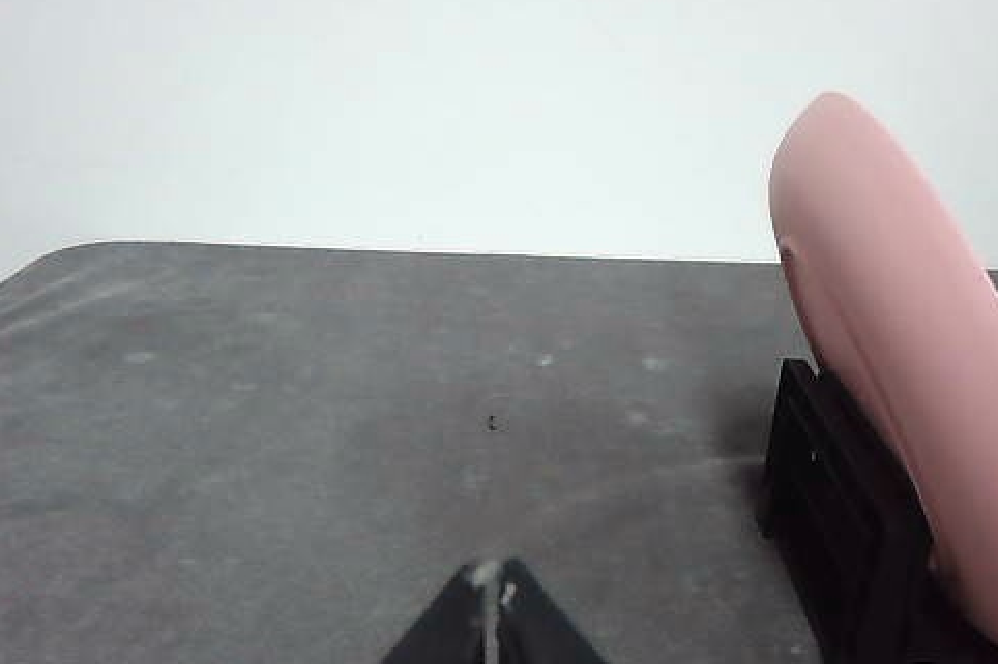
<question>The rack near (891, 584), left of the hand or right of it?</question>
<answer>Right</answer>
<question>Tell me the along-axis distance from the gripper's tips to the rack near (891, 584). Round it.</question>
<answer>14 centimeters</answer>
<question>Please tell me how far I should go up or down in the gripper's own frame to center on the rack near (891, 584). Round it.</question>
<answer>Down 9 centimeters</answer>
